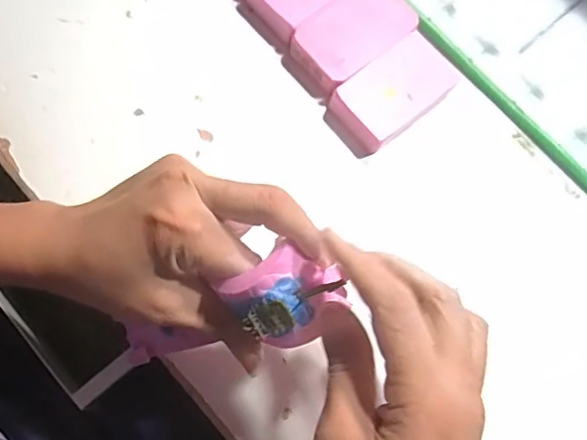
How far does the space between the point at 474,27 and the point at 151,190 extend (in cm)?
25.3

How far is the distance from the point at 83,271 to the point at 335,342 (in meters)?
0.118

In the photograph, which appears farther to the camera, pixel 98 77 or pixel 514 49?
pixel 514 49

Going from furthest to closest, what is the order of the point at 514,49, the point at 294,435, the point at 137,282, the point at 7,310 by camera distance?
the point at 514,49 → the point at 7,310 → the point at 294,435 → the point at 137,282

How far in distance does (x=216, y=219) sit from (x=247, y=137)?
0.407 feet

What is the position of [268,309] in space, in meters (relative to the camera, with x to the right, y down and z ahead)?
(-0.012, 0.040, 0.249)

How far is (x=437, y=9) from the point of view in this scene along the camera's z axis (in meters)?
0.394

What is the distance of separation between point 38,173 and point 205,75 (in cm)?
12.2

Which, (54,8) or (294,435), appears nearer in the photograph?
(294,435)

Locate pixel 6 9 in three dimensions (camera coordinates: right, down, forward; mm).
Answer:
(-188, -138, 359)

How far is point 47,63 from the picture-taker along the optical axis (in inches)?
13.64

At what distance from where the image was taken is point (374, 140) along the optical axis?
0.357 metres

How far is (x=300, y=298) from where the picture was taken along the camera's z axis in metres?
0.255

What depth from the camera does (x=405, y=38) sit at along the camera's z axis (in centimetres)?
37.1

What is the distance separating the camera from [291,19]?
0.367 meters

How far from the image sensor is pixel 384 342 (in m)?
0.221

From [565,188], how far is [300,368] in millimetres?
203

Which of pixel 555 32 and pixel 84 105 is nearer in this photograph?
pixel 84 105

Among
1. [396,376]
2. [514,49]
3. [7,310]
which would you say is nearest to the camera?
[396,376]

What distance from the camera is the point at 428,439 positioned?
203 millimetres

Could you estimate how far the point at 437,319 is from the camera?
0.787 feet

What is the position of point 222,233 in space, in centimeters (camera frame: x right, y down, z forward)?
(-3.2, 0.6, 24.8)

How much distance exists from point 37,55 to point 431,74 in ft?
0.804
